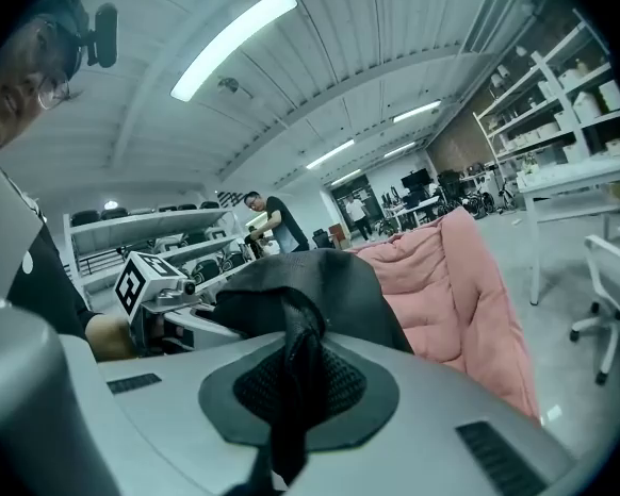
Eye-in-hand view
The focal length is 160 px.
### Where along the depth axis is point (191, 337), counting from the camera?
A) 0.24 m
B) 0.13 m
B) 0.13 m

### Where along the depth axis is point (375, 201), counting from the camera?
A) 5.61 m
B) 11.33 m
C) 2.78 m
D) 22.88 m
A) 5.61 m

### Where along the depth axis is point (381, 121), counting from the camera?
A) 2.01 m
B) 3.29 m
B) 3.29 m

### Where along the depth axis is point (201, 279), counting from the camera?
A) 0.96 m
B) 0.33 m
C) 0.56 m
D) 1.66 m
D) 1.66 m

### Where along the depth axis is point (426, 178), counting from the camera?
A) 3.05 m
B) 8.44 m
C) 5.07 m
C) 5.07 m

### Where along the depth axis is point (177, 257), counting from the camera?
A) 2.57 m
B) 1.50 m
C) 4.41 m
B) 1.50 m

